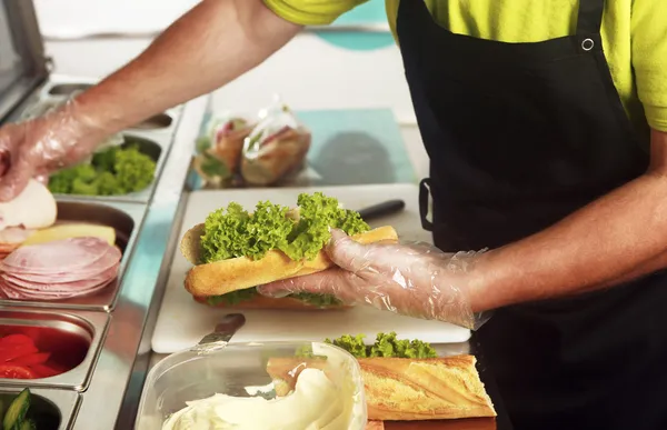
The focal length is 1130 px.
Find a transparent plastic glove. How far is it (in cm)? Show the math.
Pixel: (394, 279)
Edge pixels: (258, 288), (471, 286)
Size in pixels = √((471 - 258)² + (288 - 286)²) = 213 px
True size ≈ 19.5 cm
Distance = focal length · true size / size in pixels = 1130 · 19.5 / 213 = 103.5 cm
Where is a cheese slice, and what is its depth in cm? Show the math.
Pixel: (72, 233)
Edge pixels: (23, 242), (115, 230)
Size in pixels = √((115 - 23)² + (242 - 230)²) = 93 px
True size ≈ 10.2 cm
Distance = focal length · true size / size in pixels = 1130 · 10.2 / 93 = 123.9 cm
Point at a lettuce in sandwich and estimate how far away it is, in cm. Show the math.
Pixel: (276, 235)
Edge pixels: (202, 250), (362, 221)
Size in pixels = √((362 - 202)² + (250 - 221)²) = 163 px
True size ≈ 15.3 cm
Distance = focal length · true size / size in pixels = 1130 · 15.3 / 163 = 106.1 cm
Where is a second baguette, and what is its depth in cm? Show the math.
Pixel: (261, 268)
Edge pixels: (186, 281), (397, 239)
Size in pixels = √((397 - 186)² + (281 - 239)²) = 215 px
True size ≈ 20.3 cm
Distance = focal length · true size / size in pixels = 1130 · 20.3 / 215 = 106.7 cm
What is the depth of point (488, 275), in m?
1.016
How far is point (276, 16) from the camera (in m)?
1.254
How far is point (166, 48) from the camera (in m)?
1.282
